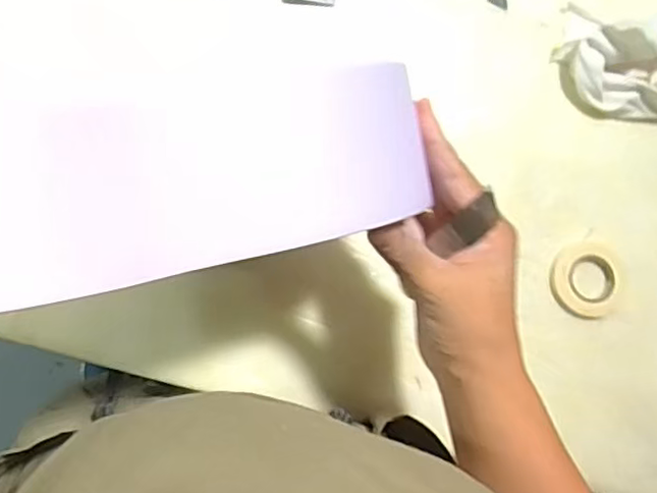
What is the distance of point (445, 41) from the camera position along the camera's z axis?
48.3 centimetres

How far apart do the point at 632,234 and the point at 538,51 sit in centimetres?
15.3

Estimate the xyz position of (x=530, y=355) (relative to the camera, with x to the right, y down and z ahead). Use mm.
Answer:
(142, 78, 488)

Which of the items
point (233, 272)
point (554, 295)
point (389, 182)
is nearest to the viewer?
point (389, 182)

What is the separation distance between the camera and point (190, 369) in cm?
43.1

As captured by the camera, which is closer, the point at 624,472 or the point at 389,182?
the point at 389,182

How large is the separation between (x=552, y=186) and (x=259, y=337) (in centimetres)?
24.4

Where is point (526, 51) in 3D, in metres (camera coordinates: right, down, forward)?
(0.146, -0.149, 0.497)

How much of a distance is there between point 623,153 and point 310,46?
25.0cm

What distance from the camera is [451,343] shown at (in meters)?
0.32

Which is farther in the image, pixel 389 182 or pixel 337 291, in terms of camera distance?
pixel 337 291

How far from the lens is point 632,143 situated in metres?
0.51

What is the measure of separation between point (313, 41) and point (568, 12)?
196 millimetres

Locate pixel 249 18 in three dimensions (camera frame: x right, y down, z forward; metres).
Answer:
(-0.061, -0.172, 0.459)

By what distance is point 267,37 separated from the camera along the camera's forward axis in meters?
0.46

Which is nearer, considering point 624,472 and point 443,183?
point 443,183

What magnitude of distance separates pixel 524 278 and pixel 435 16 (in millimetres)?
205

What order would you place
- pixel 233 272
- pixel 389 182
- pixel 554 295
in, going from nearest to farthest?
pixel 389 182 → pixel 233 272 → pixel 554 295

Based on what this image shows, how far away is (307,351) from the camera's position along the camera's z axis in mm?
453

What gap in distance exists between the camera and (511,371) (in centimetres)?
32.7

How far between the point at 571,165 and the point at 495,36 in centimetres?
11.3

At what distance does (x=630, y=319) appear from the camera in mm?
501

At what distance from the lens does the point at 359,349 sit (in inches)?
18.14
